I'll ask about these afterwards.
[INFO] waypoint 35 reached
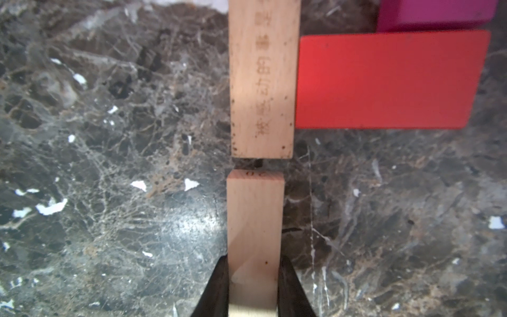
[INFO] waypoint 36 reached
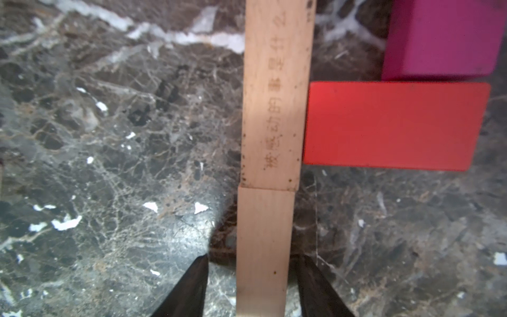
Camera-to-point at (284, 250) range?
Close to 80 millimetres.
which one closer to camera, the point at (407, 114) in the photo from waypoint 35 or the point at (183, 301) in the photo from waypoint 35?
The point at (407, 114) in the photo from waypoint 35, it seems.
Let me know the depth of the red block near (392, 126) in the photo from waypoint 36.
Estimated at 66 millimetres.
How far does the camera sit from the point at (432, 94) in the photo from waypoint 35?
About 62 millimetres from the camera.
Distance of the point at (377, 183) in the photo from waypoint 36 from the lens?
Around 85 millimetres.
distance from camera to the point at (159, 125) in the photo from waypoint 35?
That's 87 millimetres.
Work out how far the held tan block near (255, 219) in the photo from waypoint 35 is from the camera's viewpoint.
Around 79 millimetres.
